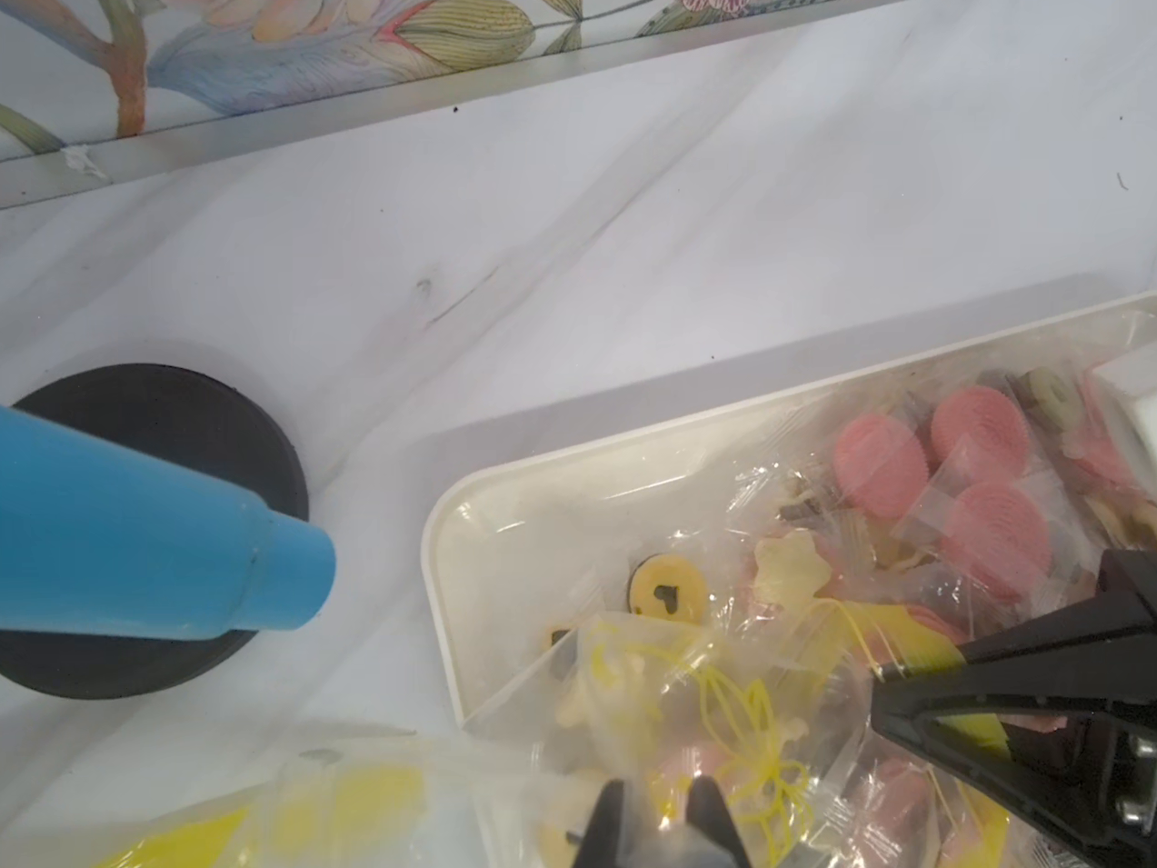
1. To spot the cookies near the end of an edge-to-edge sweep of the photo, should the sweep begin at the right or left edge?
Left
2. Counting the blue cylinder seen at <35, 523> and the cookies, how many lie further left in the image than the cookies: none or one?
One
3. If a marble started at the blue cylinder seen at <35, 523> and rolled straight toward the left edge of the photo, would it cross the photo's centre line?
No
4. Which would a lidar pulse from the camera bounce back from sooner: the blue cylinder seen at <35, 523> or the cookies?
The blue cylinder
